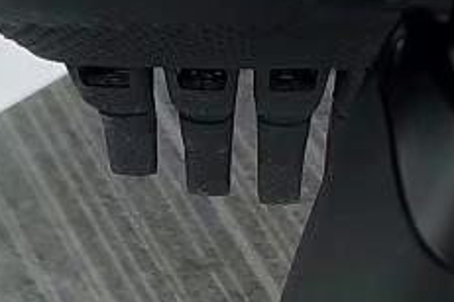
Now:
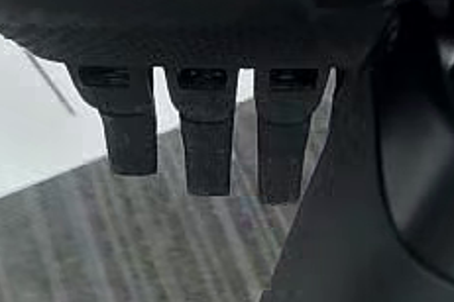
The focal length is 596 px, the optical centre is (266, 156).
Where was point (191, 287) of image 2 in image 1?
[157, 213]
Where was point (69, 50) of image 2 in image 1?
on the gripper
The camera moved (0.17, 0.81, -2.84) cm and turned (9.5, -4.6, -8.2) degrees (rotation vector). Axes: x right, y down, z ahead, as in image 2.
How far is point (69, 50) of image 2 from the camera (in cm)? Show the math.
Match in image 1: it moves with the camera, so can't triangulate
Depth by eye: about 8.7 cm
